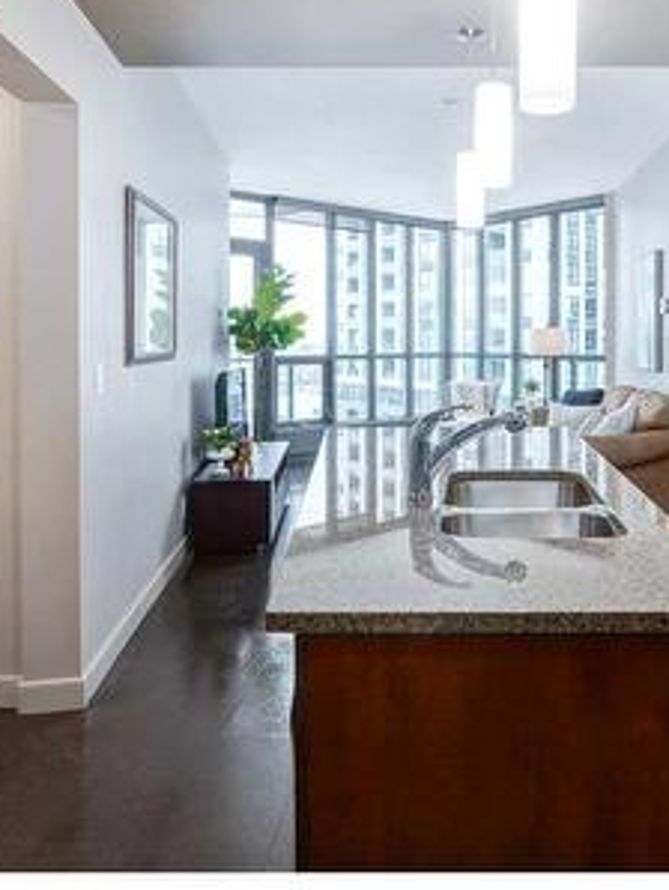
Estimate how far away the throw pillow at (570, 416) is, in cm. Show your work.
Edge pixels: (549, 410), (598, 412)
Actual size ≈ 38.2 cm
Size in the image = sqrt((598 - 549)^2 + (412 - 410)^2) = 49 px
Focal length ≈ 950 px
Depth = focal length * actual size / size in the image = 950 * 38.2 / 49 = 740.6 cm
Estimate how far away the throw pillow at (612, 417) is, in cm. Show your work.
Edge pixels: (591, 434), (637, 410)
Actual size ≈ 31.6 cm
Size in the image = sqrt((637 - 591)^2 + (434 - 410)^2) = 52 px
Depth = focal length * actual size / size in the image = 950 * 31.6 / 52 = 577.3 cm
